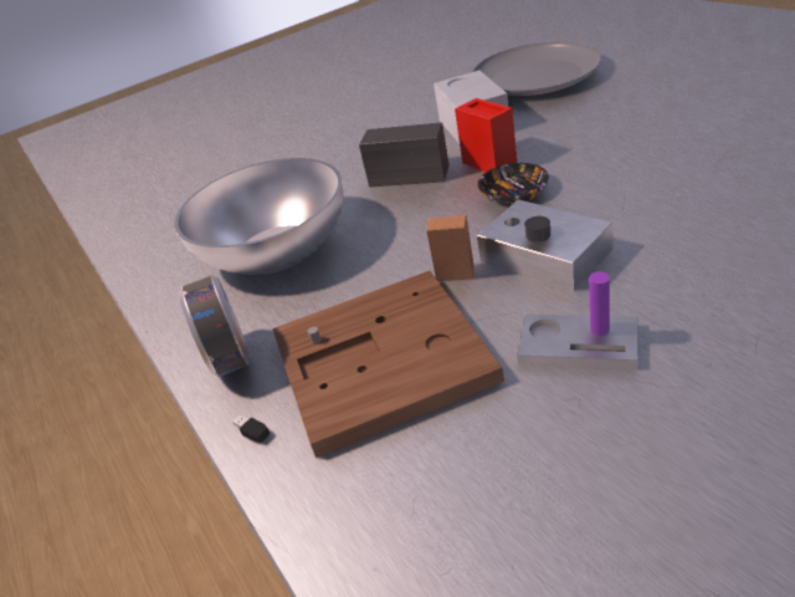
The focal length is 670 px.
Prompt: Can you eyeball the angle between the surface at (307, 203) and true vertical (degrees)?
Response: 44

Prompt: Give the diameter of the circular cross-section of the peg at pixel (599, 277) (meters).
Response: 0.015

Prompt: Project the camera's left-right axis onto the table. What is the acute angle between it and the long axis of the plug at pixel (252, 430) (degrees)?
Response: 37

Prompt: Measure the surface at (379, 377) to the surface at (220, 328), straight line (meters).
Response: 0.136

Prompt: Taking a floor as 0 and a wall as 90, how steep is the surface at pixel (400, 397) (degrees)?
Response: 0

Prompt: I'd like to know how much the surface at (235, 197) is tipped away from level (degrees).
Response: 64

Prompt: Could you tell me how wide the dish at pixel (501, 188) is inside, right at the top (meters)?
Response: 0.070

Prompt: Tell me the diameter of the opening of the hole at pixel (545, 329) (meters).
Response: 0.026

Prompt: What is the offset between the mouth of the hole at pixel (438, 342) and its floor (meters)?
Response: 0.003

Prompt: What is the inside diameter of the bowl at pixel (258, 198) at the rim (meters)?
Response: 0.174

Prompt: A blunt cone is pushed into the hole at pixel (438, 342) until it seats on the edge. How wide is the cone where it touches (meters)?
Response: 0.022

